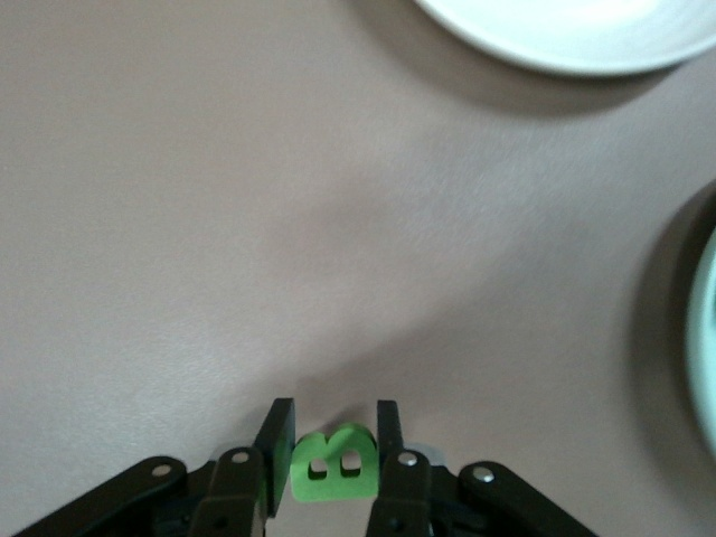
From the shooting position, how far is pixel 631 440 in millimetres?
180

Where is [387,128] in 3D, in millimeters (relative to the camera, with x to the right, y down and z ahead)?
(11, -62, 184)

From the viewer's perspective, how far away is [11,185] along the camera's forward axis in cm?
17.7

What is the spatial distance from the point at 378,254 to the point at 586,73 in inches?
4.58

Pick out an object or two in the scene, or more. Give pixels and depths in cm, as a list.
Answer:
- green letter (331, 463): 15.7 cm

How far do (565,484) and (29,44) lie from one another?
0.29 m

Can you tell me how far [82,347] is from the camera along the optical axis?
17.5 centimetres

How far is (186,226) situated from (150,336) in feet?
0.15

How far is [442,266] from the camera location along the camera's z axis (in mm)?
182

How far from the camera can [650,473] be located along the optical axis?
0.591 ft

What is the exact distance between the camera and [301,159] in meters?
0.18

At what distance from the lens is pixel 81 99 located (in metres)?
0.18

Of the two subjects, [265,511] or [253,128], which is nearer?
[265,511]

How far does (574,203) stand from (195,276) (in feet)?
0.53

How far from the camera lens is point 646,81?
0.619 ft

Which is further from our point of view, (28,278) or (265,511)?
(28,278)

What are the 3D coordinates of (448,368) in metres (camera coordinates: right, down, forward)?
(0.036, 0.039, 0.179)
